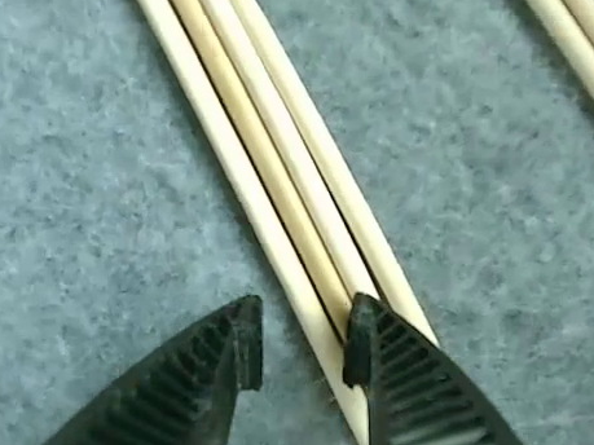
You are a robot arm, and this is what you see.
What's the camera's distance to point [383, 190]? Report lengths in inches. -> Around 5.2 in
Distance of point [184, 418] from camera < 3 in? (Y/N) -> N
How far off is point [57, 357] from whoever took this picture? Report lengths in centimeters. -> Around 12.8 cm
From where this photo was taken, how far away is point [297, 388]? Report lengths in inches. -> Around 5.1 in
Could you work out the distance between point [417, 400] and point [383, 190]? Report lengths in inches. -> Around 2.0 in
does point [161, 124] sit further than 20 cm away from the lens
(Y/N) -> N
